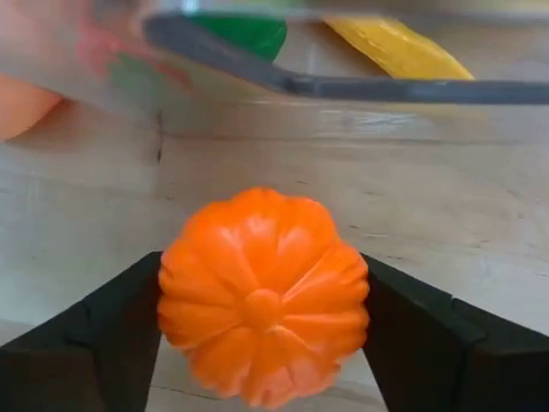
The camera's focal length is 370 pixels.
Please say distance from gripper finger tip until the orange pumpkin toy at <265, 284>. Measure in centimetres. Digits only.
2.9
